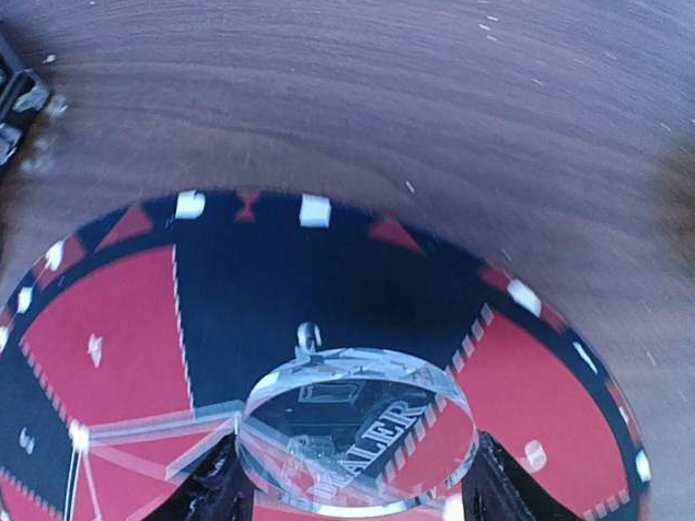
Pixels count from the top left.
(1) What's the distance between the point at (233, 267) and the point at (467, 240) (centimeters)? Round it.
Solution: It's about 10 cm.
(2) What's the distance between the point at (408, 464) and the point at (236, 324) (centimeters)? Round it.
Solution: It's about 10 cm.
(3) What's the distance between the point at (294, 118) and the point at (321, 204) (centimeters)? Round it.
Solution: It's about 4 cm.
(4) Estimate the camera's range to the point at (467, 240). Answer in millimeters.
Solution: It's roughly 147 mm from the lens.
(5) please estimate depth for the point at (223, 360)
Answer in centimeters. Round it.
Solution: Close to 15 cm.
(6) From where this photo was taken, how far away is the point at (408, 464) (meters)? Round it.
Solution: Close to 0.08 m.
